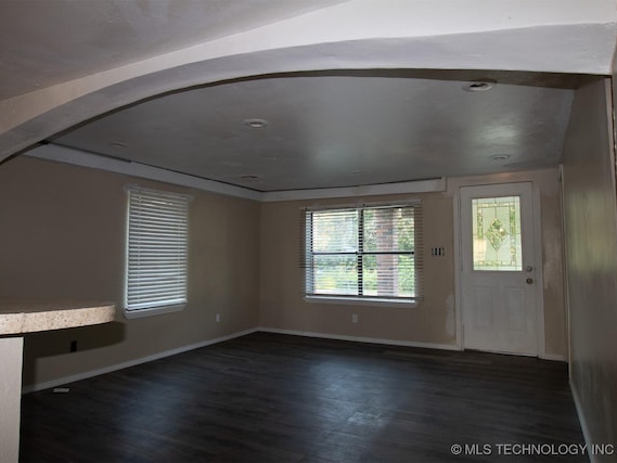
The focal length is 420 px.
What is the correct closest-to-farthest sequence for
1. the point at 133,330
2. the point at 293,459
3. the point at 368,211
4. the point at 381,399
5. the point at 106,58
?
1. the point at 106,58
2. the point at 293,459
3. the point at 381,399
4. the point at 133,330
5. the point at 368,211

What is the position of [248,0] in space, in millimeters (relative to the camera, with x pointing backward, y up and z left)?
(-1584, 871, 226)

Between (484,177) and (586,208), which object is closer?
(586,208)

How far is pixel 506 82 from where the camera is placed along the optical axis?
97.8 inches

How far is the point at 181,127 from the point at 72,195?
1.64 meters

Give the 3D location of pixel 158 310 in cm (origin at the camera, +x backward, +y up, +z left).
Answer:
(-499, -94, 178)

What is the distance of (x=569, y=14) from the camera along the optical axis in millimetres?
1399

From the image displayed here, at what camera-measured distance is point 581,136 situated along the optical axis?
2.48m

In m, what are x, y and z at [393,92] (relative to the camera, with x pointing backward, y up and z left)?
(-2.62, 0.86, -0.52)

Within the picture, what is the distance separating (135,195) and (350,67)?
12.0 ft

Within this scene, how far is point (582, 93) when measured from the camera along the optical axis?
2.35 metres

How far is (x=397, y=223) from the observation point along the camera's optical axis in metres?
5.92

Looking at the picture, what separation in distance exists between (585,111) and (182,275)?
4.55m

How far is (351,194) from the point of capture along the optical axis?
6158 mm

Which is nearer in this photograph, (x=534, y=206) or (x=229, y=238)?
(x=534, y=206)

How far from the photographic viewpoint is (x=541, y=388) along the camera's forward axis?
3.92 m

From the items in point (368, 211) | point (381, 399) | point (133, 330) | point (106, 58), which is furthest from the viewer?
point (368, 211)

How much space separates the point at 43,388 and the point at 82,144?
88.9 inches

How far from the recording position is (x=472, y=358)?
16.5ft

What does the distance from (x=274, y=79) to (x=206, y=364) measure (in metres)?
3.47

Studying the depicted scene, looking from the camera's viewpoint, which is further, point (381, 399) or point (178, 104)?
point (381, 399)

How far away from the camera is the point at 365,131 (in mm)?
3439

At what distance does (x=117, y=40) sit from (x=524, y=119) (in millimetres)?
2806
